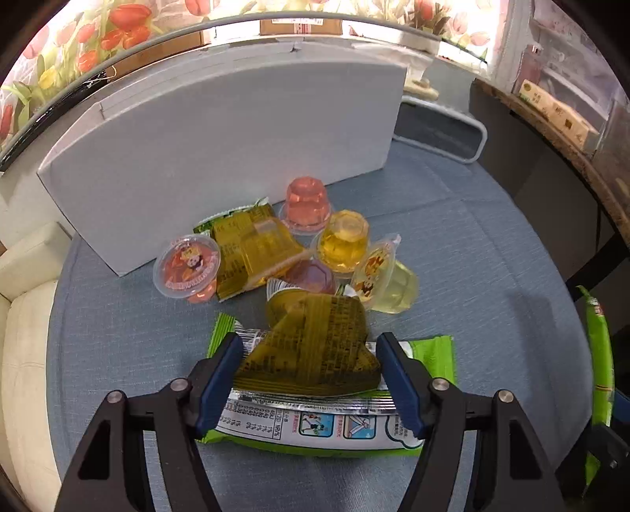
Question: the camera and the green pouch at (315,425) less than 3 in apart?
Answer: No.

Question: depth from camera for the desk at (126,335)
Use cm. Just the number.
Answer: 13.6

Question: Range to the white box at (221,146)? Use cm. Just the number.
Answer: 13.3

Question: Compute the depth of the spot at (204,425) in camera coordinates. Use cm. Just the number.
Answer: 6.1

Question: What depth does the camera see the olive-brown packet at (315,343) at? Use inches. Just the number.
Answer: 3.8

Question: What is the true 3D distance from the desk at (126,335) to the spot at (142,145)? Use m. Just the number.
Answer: 0.130

